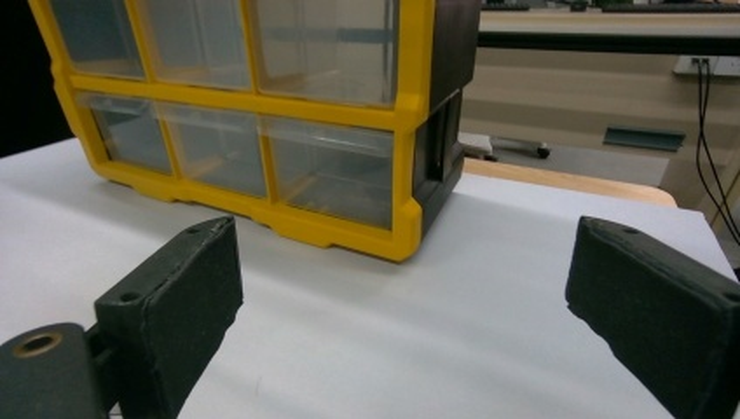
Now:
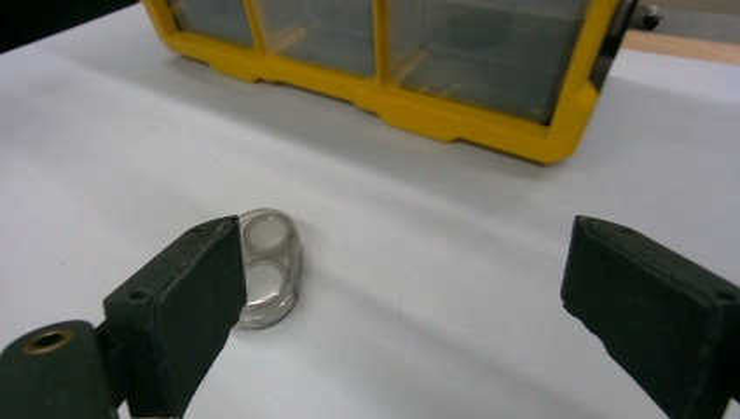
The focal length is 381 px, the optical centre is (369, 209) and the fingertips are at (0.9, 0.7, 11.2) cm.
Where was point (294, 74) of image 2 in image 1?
[204, 195]
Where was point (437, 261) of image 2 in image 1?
[298, 344]
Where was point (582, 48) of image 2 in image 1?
[395, 175]
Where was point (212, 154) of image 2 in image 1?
[117, 263]
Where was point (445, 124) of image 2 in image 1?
[322, 233]
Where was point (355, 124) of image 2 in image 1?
[253, 236]
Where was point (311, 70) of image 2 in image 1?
[219, 192]
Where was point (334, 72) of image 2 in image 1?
[237, 193]
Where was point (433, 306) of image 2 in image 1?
[287, 382]
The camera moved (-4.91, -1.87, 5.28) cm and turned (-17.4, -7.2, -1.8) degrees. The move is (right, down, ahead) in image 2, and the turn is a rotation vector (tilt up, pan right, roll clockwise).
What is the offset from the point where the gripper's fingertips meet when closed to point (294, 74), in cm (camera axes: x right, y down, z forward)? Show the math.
In image 1: (204, 195)
Lens distortion: small
Corrected for the turn = (204, 195) rotated by (17.4, 7.2, 1.8) degrees = (253, 73)
Parallax in x = 253 - 294 = -41 px
Pixels from centre = 253 - 369 = -116 px
Depth = (focal length * move right - pixels from centre * move ahead) / parallax = (381 * (-4.91) - (-116) * 5.28) / (-41) = (-1870.71 - (-612.48)) / (-41) = -1258.23 / (-41) = 30.7 cm
Right of the camera = (x - centre x) * depth / focal length = (294 - 369) * 30.7 / 381 = -6.0 cm
Down from the camera = (y - centre y) * depth / focal length = (74 - 209) * 30.7 / 381 = -10.9 cm
From the fingertips = (right, down, depth) - fingertips = (-6.0, -10.9, 30.7) - (0.9, 0.7, 11.2) = (-6.9, -11.6, 19.5) cm
Between the fingers? no
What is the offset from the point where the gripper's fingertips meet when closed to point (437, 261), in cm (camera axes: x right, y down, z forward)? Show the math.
In image 1: (298, 344)
Lens distortion: small
Corrected for the turn = (298, 344) rotated by (17.4, 7.2, 1.8) degrees = (347, 221)
Parallax in x = 347 - 437 = -90 px
Pixels from centre = 347 - 369 = -22 px
Depth = (focal length * move right - pixels from centre * move ahead) / parallax = (381 * (-4.91) - (-22) * 5.28) / (-90) = (-1870.71 - (-116.16)) / (-90) = -1754.55 / (-90) = 19.5 cm
Right of the camera = (x - centre x) * depth / focal length = (437 - 369) * 19.5 / 381 = 3.5 cm
Down from the camera = (y - centre y) * depth / focal length = (261 - 209) * 19.5 / 381 = 2.7 cm
From the fingertips = (right, down, depth) - fingertips = (3.5, 2.7, 19.5) - (0.9, 0.7, 11.2) = (2.6, 2.0, 8.3) cm
Between the fingers? no
